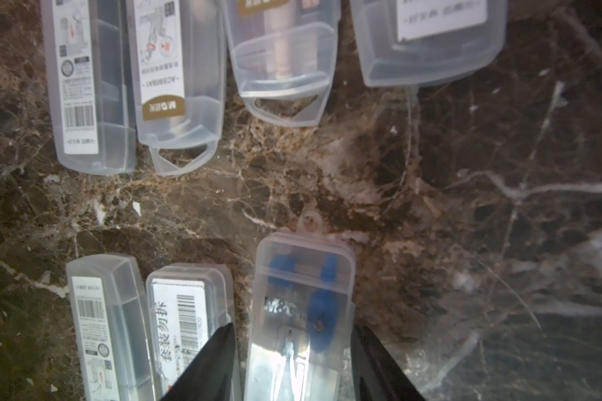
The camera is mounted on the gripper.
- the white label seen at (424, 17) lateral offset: right by 4.2 cm
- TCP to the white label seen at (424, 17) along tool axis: 2.7 cm
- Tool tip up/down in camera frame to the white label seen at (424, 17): up
